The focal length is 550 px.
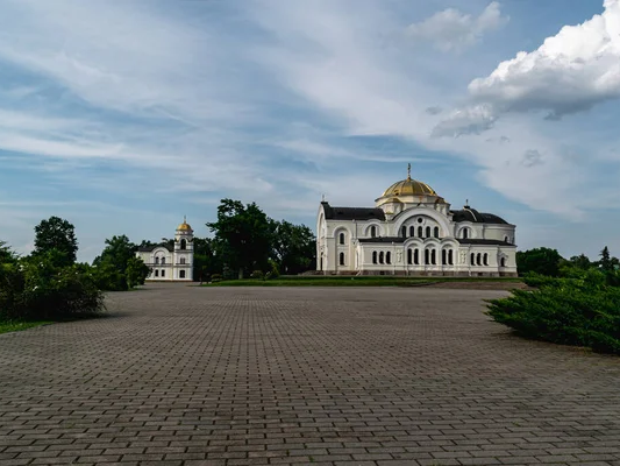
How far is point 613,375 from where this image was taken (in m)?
7.94

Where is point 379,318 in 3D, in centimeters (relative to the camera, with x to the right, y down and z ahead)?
(215, 264, 1683)

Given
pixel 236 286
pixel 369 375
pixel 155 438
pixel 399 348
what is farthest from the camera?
pixel 236 286

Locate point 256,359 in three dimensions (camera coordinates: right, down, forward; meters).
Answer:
(-0.89, 2.09, 9.04)

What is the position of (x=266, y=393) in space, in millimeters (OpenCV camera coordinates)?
(-520, 1933, 6597)

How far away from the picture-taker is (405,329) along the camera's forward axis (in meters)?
13.8

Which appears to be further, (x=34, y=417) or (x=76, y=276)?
(x=76, y=276)

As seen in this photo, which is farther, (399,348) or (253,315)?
(253,315)

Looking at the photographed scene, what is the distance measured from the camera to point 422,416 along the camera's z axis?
5.64 metres

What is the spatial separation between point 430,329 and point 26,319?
37.2ft

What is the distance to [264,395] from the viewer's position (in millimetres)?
6472

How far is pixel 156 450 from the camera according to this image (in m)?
4.52

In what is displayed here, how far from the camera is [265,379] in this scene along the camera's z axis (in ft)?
24.3

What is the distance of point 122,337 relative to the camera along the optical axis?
11.8m

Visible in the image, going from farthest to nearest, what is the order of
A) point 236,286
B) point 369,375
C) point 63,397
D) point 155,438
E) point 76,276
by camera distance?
1. point 236,286
2. point 76,276
3. point 369,375
4. point 63,397
5. point 155,438

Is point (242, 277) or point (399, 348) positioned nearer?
point (399, 348)

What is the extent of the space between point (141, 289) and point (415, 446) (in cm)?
4221

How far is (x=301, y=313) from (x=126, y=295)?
57.7ft

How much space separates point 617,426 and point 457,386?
205cm

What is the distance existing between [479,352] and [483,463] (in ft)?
19.5

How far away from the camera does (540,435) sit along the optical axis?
5.05 meters

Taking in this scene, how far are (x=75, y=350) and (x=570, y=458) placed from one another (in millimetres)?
8405

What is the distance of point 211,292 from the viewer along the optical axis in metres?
35.7
